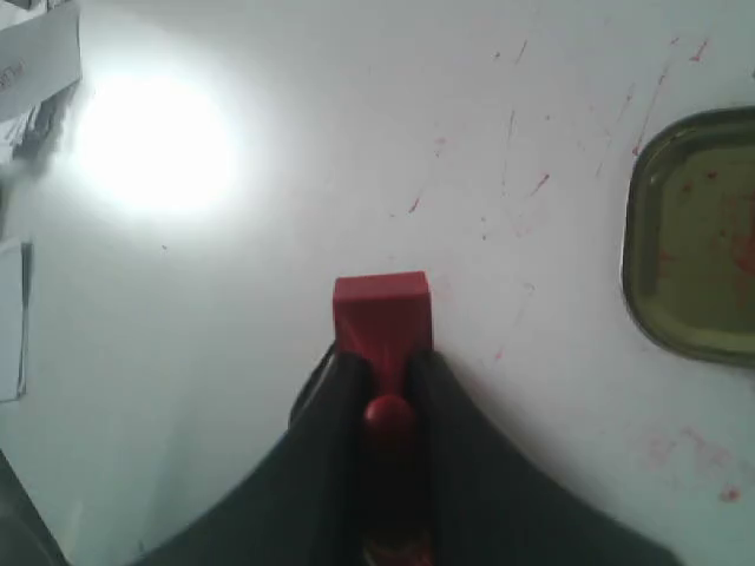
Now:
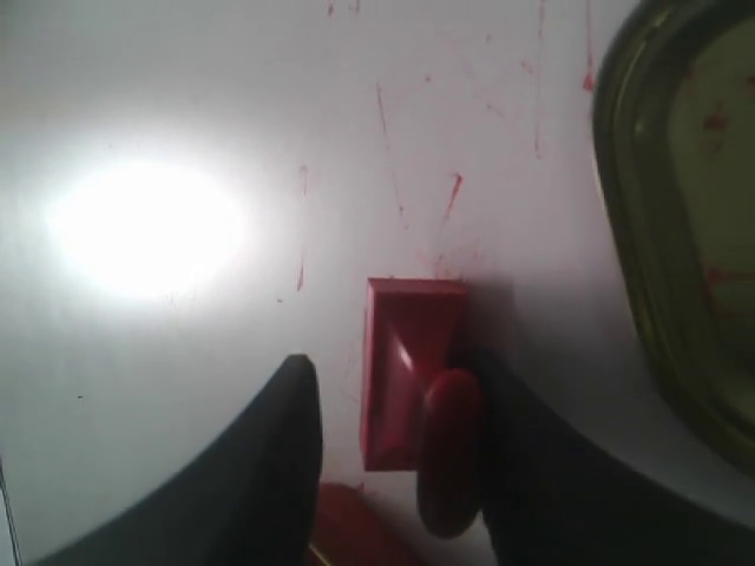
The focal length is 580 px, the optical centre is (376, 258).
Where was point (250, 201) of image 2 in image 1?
[392, 148]
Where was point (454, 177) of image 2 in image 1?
[544, 175]
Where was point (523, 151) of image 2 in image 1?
[588, 173]
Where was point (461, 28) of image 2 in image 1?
[576, 98]
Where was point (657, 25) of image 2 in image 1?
[678, 136]
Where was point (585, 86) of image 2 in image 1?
[633, 152]
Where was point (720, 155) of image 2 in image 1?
[684, 204]
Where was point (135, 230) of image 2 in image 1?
[277, 140]
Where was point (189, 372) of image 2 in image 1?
[295, 246]
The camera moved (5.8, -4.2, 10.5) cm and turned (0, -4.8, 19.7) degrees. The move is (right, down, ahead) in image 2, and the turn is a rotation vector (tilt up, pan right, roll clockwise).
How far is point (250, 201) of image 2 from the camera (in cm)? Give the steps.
Same point in image 1: (392, 148)
Lens distortion: small
With the camera's turn undone = (392, 148) rotated by (0, 4.8, -19.7) degrees = (402, 140)
Parallax in x = 402 - 250 = 152 px
Pixels from centre = 402 - 376 = 26 px
Depth = (focal length * move right - pixels from centre * move ahead) / parallax = (580 * 5.8 - 26 * 10.5) / 152 = (3364 - 273) / 152 = 3091 / 152 = 20.3 cm
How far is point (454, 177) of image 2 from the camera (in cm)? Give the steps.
Same point in image 1: (544, 175)
Lens distortion: small
With the camera's turn undone = (544, 175) rotated by (0, 4.8, -19.7) degrees = (558, 111)
Parallax in x = 558 - 454 = 104 px
Pixels from centre = 558 - 376 = 182 px
Depth = (focal length * move right - pixels from centre * move ahead) / parallax = (580 * 5.8 - 182 * 10.5) / 104 = (3364 - 1911) / 104 = 1453 / 104 = 14.0 cm
